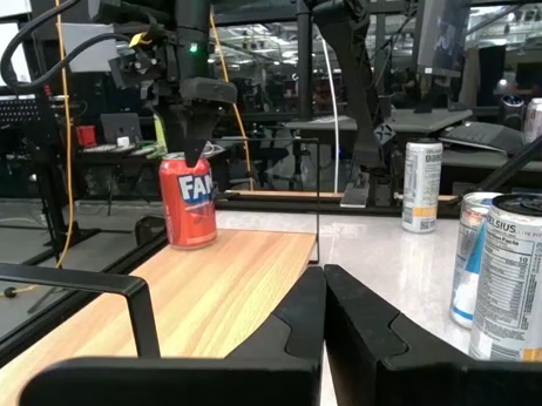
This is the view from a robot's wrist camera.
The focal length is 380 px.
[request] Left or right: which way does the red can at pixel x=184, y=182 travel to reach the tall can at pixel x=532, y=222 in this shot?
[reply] Right
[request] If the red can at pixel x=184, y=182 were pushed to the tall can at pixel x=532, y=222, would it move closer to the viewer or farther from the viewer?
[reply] Closer
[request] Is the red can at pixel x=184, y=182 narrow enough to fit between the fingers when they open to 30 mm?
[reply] Nope
